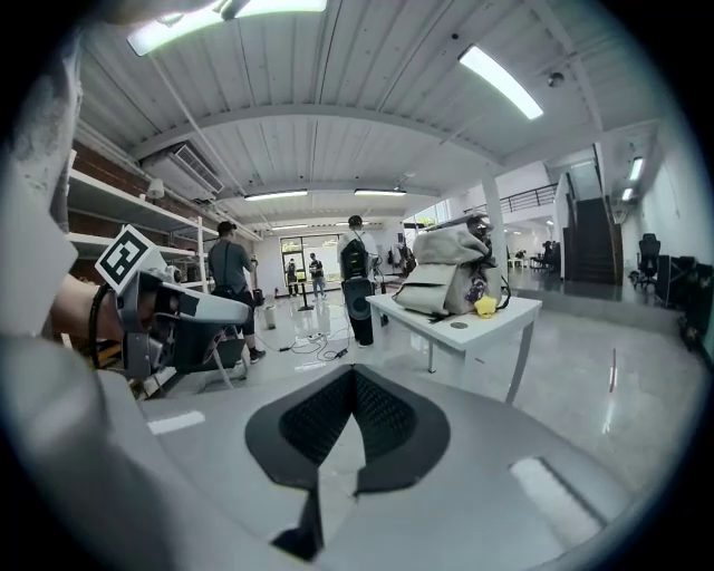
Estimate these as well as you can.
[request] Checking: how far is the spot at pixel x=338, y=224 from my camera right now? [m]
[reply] 5.008 m
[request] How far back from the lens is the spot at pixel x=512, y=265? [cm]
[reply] 299.3 cm
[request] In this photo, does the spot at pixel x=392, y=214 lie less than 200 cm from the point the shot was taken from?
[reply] no
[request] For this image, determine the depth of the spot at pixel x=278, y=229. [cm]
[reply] 485.9 cm
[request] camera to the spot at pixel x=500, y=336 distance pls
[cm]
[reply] 42.8 cm
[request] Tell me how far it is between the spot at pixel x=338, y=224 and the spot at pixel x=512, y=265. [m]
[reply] 4.785 m
